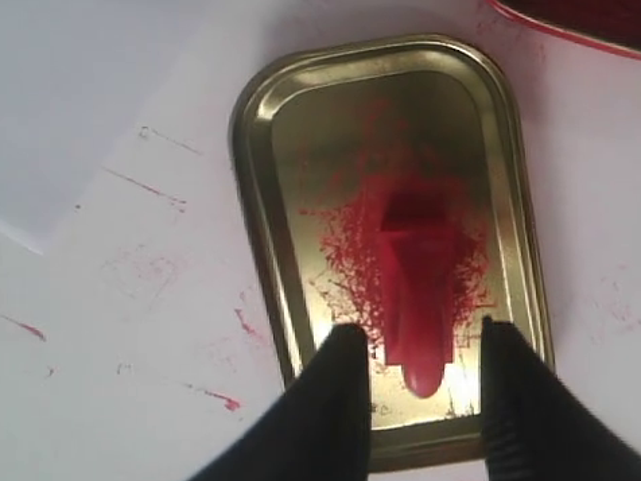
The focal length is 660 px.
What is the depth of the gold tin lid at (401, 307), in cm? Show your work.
Actual size ≈ 13.6 cm
Endpoints: (361, 44), (426, 467)
Size in the image = √((426 − 361)² + (467 − 44)²) = 428 px
Depth = focal length × actual size ÷ size in the image = 660 × 13.6 ÷ 428 = 21.0 cm
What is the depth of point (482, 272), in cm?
20.8
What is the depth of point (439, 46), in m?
0.191
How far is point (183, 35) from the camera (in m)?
0.196
